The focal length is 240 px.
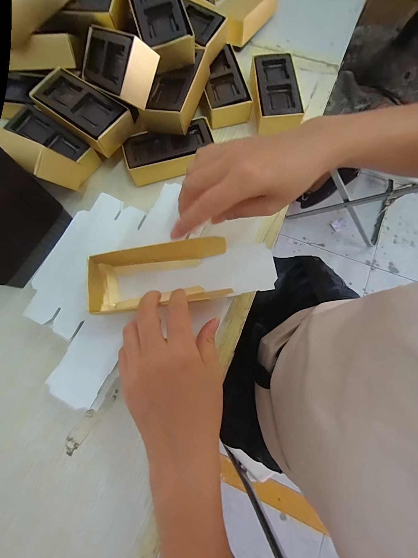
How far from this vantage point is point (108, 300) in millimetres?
248

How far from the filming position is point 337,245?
1066 millimetres

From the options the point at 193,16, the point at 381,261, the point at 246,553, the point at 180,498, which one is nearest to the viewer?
the point at 180,498

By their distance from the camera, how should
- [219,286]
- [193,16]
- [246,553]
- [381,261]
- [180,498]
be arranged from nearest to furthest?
[180,498] < [219,286] < [193,16] < [246,553] < [381,261]

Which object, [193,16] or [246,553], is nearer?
[193,16]

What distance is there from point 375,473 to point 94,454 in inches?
9.74

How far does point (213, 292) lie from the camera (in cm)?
24.2

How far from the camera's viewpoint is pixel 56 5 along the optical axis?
0.924 ft

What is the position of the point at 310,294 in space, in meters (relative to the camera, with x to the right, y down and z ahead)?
(0.179, 0.027, 0.422)

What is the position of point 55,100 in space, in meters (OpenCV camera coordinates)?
(-0.188, -0.218, 0.294)

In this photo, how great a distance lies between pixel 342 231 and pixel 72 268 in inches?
44.28

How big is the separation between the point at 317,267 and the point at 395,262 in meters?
0.795

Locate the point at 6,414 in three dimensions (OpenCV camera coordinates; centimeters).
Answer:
(-22.0, 14.7, 26.1)

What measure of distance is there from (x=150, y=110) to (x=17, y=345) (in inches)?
12.28

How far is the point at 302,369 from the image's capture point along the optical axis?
290 mm

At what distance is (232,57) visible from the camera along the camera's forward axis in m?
0.335

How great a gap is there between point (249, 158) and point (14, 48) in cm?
36.3

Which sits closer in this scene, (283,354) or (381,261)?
(283,354)

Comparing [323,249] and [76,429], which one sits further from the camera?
[323,249]

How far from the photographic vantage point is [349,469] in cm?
17.2

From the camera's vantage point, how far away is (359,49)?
653 millimetres

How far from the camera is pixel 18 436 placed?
0.256 m

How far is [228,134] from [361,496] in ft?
1.325
